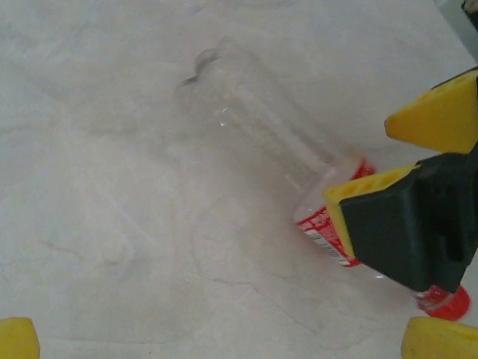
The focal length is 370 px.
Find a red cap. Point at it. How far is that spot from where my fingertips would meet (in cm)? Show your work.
Where the fingertips would meet: at (220, 337), depth ≈ 9.3 cm
Red cap: at (440, 304), depth ≈ 24.2 cm
Ahead = object depth - fingertip depth = 24.2 - 9.3 = 14.9 cm
Right of the fingertips ≈ 14.9 cm
Down from the fingertips ≈ 3.5 cm
Straight-line distance = √(ahead² + right² + down²) = √(14.9² + 14.9² + 3.5²) = 21.4 cm
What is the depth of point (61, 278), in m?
0.229
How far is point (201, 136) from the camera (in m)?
0.267
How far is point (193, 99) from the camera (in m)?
0.271
